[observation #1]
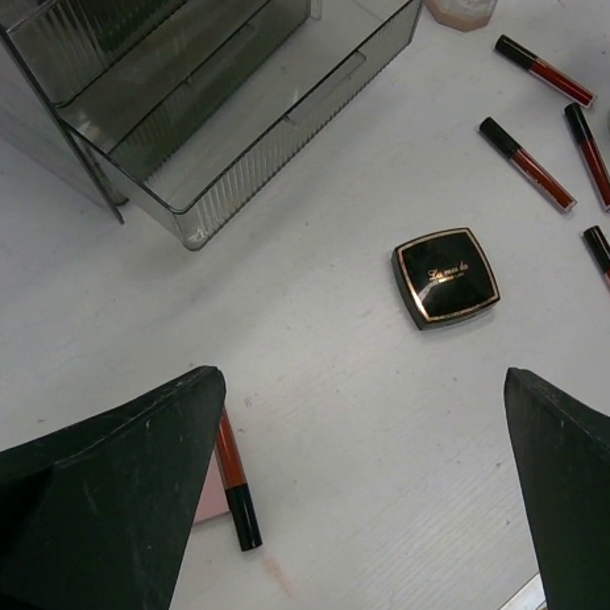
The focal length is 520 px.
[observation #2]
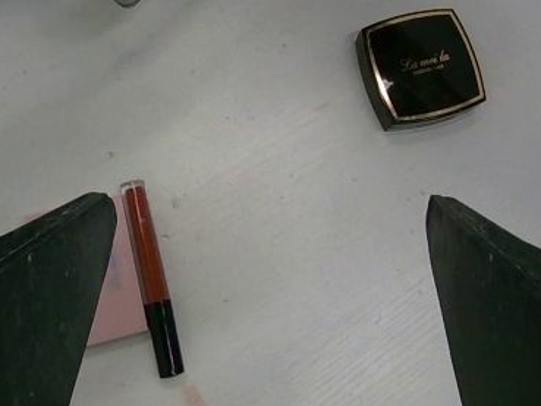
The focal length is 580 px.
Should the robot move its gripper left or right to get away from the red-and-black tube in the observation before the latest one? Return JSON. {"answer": "left"}
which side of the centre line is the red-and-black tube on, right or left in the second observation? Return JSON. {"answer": "left"}
